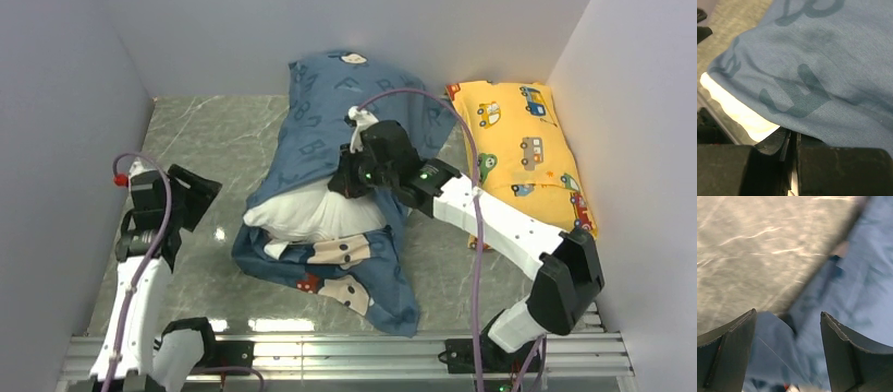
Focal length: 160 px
What is the depth value of the spot at (810, 138)?
A: 8.8 centimetres
B: 4.7 centimetres
C: 16.8 centimetres
A
I'd like the distance from the camera to the spot at (839, 181).
2.9 centimetres.
I'd like the distance from the camera to the spot at (736, 7).
A: 49.8 centimetres
B: 206.8 centimetres
C: 24.5 centimetres
D: 101.5 centimetres
A
Say which is more distant from the camera: the spot at (828, 156) or the spot at (768, 140).
A: the spot at (768, 140)
B: the spot at (828, 156)
A
is the spot at (713, 53) behind the spot at (755, 24) depth-wise
A: No
B: Yes
B
how far is it the spot at (713, 53) to the spot at (839, 181)
A: 103.1 centimetres
B: 59.8 centimetres
B
How far are the spot at (828, 156) and the spot at (736, 7) from each other?
A: 127.6 centimetres
B: 58.0 centimetres
B
